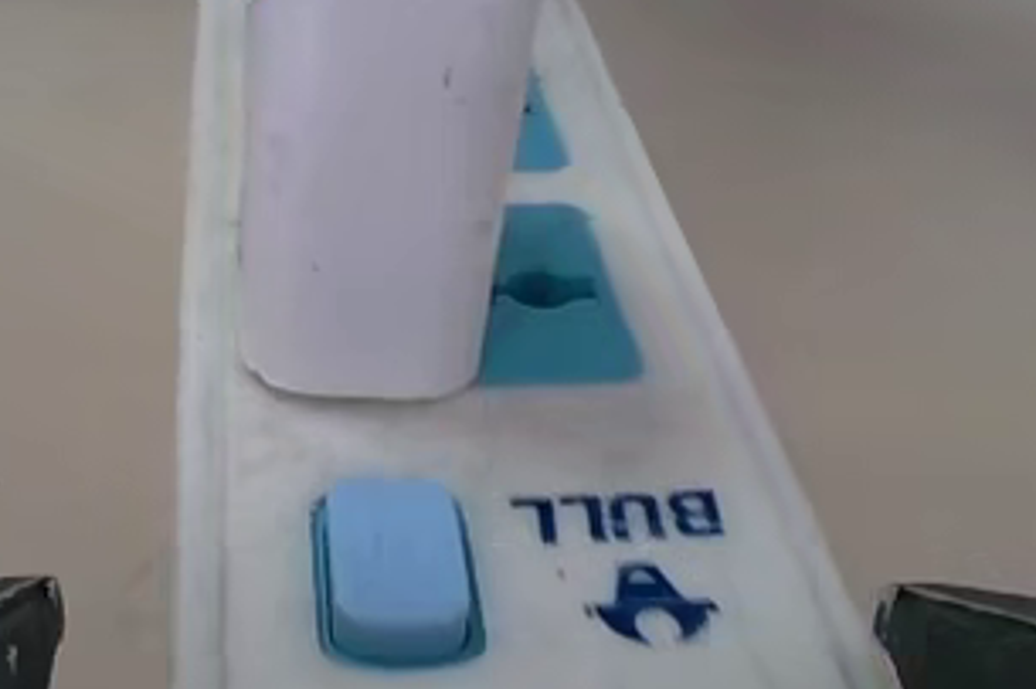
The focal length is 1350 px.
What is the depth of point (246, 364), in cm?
12.9
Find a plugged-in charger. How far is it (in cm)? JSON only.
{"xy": [392, 86], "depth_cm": 10.7}
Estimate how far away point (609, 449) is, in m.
0.12
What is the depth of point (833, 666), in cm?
10.7
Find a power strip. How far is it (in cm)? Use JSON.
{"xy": [453, 663], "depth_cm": 10.5}
